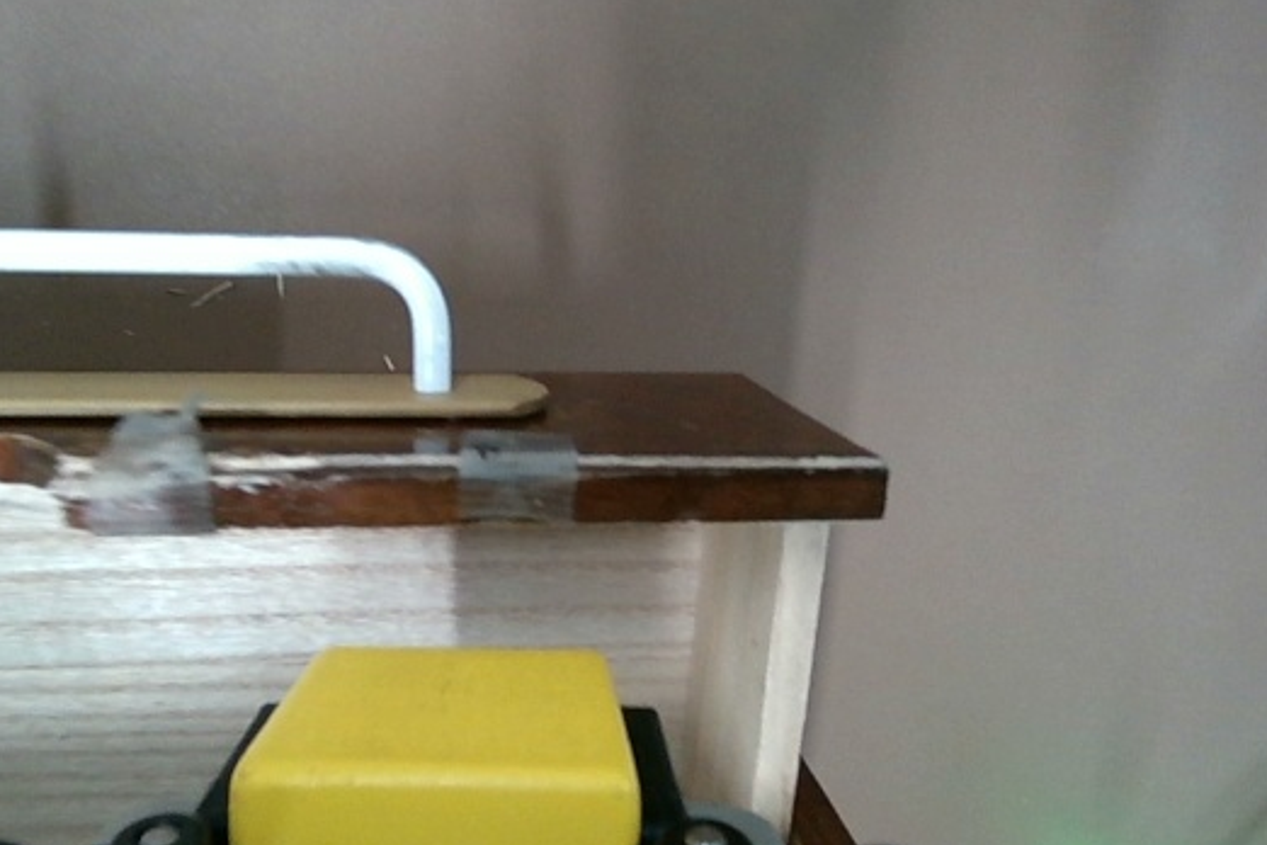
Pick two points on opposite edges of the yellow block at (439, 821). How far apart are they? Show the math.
Real size ≈ 5.1 cm
Endpoints: (231, 821), (637, 821)
Size in the image = 637 − 231 = 406 px
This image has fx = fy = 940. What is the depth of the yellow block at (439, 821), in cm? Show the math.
Distance = focal length × real size ÷ size in the image = 940 × 5.1 ÷ 406 = 11.8 cm
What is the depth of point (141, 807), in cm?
24.8
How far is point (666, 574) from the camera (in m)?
0.239
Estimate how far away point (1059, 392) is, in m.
0.376
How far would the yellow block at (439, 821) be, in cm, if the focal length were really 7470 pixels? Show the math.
Distance = focal length × real size ÷ size in the image = 7470 × 5.1 ÷ 406 = 93.8 cm
